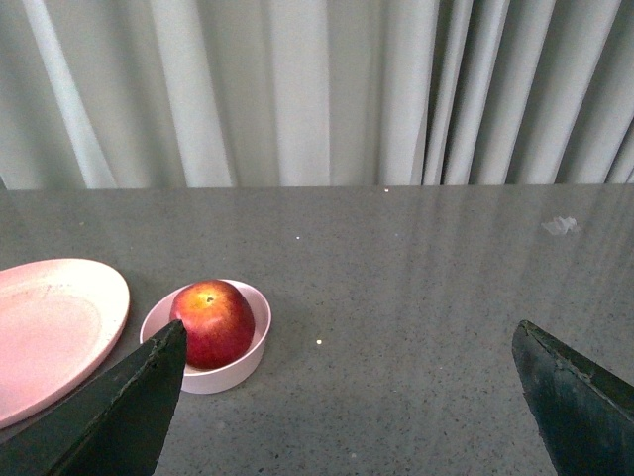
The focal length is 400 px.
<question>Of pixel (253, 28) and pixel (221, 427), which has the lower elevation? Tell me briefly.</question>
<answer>It's pixel (221, 427).</answer>
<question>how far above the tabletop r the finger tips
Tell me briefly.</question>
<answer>The tips are 22.8 centimetres up.</answer>
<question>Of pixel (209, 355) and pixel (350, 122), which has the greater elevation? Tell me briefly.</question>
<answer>Pixel (350, 122) is higher.</answer>
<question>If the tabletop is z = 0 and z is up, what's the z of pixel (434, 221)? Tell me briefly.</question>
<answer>It's 0.0 centimetres up.</answer>
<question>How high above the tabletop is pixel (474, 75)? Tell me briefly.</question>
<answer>It's 20.3 centimetres up.</answer>
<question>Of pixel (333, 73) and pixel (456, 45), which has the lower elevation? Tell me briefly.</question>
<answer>Pixel (333, 73) is lower.</answer>
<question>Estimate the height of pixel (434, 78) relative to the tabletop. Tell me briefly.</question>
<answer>Its height is 19.7 centimetres.</answer>
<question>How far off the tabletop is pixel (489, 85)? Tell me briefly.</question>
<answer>Its height is 18.8 centimetres.</answer>
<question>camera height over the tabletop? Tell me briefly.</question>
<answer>The camera is at 30.0 centimetres.</answer>
